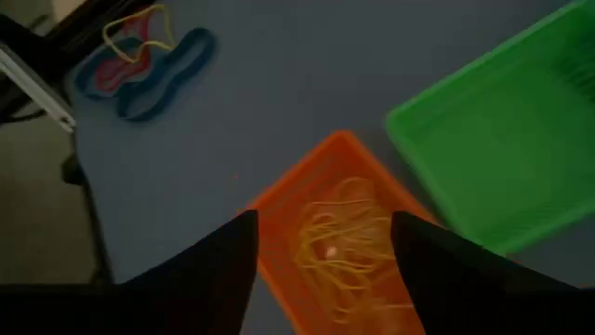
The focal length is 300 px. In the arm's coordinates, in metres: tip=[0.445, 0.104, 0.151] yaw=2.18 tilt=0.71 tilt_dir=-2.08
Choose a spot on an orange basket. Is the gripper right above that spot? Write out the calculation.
Orange basket: pixel (280, 209)
Spot straight below the gripper: (378, 240)
Error right in the picture: about -0.079 m
Error up in the picture: about 0.026 m
Picture right, in the arm's axes = (cos(yaw), sin(yaw)) = (cos(2.18), sin(2.18)) = (-0.572, 0.820)
Picture up, in the arm's axes = (-sin(yaw), cos(yaw)) = (-0.820, -0.572)
Move = error right * picture right + error up * picture up = -0.079 * (-0.572, 0.820) + 0.026 * (-0.820, -0.572) = (0.024, -0.080) m
New position = tip + move = (0.445, 0.104) + (0.024, -0.080) = (0.469, 0.024) m
Length of the move = sqrt(0.024^2 + (-0.080)^2) = 0.084 m
Lined up (within 0.02 m)? 0.084 >= 0.02, so no
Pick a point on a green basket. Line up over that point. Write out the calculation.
Green basket: pixel (502, 158)
Spot straight below the gripper: (378, 240)
Error right in the picture: about 0.099 m
Error up in the picture: about 0.063 m
Picture right, in the arm's axes = (cos(yaw), sin(yaw)) = (cos(2.18), sin(2.18)) = (-0.572, 0.820)
Picture up, in the arm's axes = (-sin(yaw), cos(yaw)) = (-0.820, -0.572)
Move = error right * picture right + error up * picture up = 0.099 * (-0.572, 0.820) + 0.063 * (-0.820, -0.572) = (-0.108, 0.045) m
New position = tip + move = (0.445, 0.104) + (-0.108, 0.045) = (0.337, 0.149) m
Length of the move = sqrt((-0.108)^2 + 0.045^2) = 0.117 m
Lined up before the move (within 0.02 m)? 0.117 >= 0.02, so no
